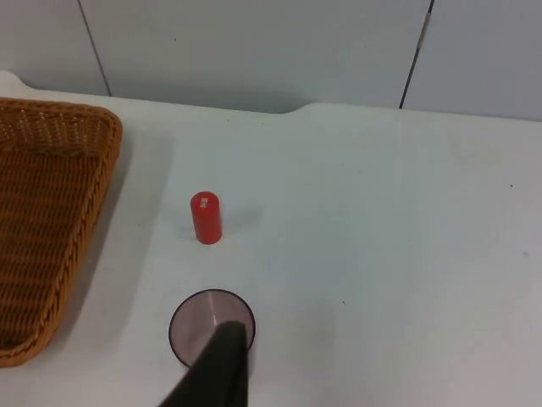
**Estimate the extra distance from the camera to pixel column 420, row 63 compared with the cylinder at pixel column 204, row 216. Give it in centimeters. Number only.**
10.2

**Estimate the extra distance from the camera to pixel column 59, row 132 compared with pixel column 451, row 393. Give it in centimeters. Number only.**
12.6

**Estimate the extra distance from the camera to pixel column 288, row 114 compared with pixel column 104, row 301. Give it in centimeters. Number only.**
15.5

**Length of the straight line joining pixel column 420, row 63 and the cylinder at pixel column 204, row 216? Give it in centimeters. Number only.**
32.5

